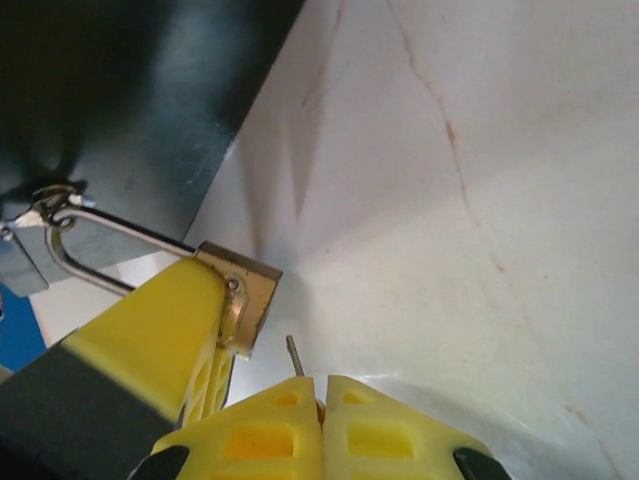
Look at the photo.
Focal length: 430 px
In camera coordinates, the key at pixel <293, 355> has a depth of 15.2 cm.
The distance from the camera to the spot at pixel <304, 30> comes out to 9.3 cm.
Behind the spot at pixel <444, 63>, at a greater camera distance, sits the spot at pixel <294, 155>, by 4.6 cm.
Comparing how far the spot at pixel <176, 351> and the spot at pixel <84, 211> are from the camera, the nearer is the spot at pixel <176, 351>.
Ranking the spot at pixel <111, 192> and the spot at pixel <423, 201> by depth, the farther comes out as the spot at pixel <111, 192>.
